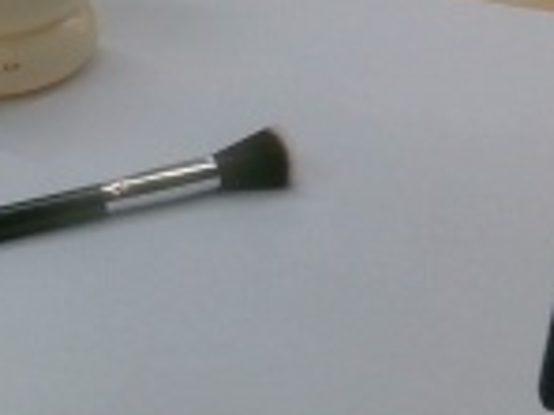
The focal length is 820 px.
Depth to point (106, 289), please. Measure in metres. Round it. Around 0.27 m.
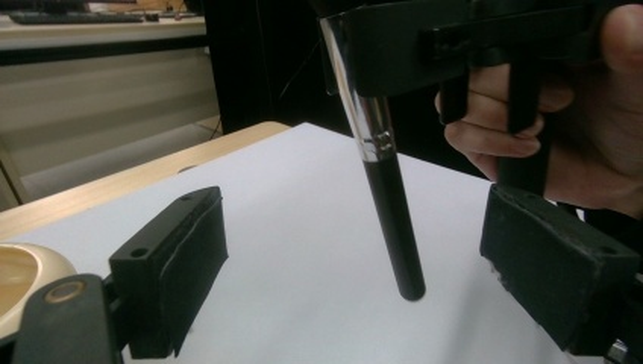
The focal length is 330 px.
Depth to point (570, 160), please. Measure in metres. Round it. Around 0.17 m.
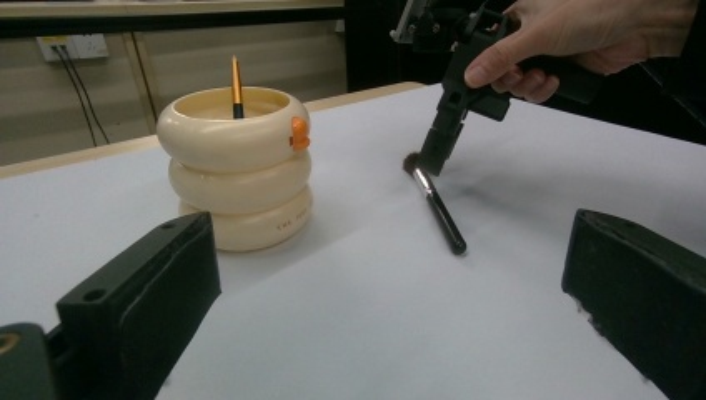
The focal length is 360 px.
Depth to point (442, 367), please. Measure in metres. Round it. Around 0.19 m.
